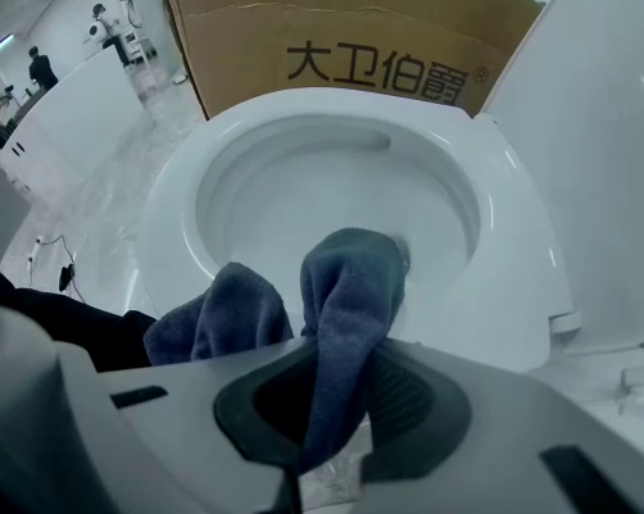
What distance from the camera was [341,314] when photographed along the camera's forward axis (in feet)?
0.324

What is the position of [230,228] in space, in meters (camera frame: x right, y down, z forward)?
(-0.119, -0.035, 0.241)

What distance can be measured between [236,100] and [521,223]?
1.772 ft

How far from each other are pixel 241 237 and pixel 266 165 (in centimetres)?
11.4

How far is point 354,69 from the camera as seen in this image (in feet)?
0.847

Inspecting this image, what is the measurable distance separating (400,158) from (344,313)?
0.287 m

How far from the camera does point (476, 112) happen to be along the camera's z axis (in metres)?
0.262

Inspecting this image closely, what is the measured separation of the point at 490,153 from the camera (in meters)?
0.166

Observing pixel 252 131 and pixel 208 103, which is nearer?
pixel 252 131

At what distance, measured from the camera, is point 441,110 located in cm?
20.6

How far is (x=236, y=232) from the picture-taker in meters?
0.248

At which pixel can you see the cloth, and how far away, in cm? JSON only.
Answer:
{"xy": [348, 291], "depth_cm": 10.1}

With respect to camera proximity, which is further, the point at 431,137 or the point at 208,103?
the point at 208,103

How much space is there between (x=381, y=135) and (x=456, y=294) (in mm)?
253

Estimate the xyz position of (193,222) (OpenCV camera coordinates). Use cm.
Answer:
(-12.1, -3.0, 16.6)

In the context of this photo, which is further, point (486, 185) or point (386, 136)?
point (386, 136)

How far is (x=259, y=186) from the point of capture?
0.907 ft

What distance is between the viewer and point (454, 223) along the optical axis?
25.0 cm
